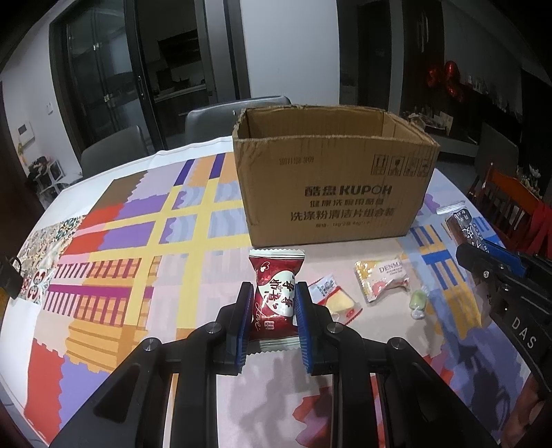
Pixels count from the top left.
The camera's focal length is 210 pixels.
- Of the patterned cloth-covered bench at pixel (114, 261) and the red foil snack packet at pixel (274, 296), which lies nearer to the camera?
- The red foil snack packet
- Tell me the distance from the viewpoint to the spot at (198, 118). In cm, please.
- 60.2cm
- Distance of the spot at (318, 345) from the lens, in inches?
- 2.6in
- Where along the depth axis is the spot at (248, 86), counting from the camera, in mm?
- 1091mm
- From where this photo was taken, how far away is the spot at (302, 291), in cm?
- 10.5cm
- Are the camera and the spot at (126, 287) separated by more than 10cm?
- Yes
